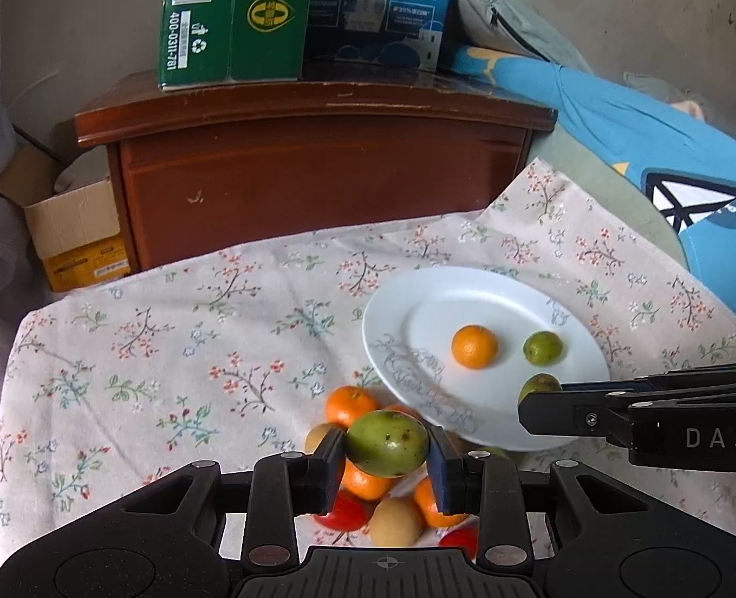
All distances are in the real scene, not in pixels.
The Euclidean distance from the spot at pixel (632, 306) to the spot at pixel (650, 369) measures 7.9 cm.
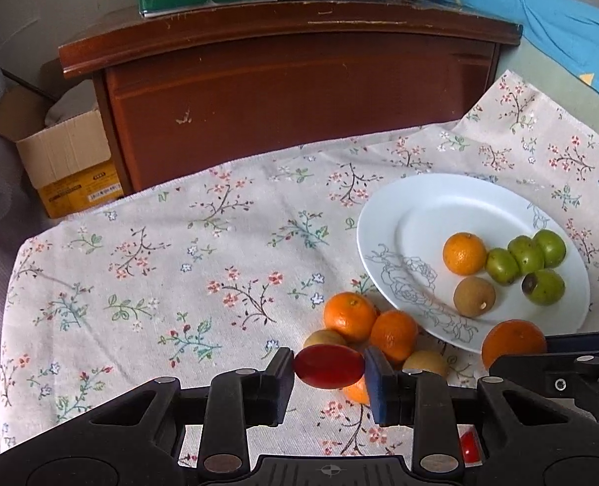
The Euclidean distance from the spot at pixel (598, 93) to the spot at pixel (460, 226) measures 23.4 cm.
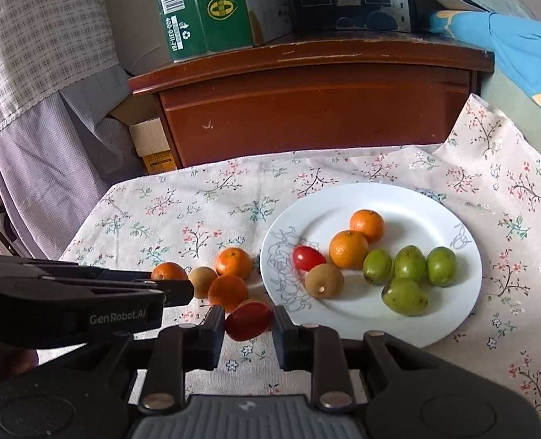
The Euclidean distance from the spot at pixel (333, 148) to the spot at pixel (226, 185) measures 15.6 cm.
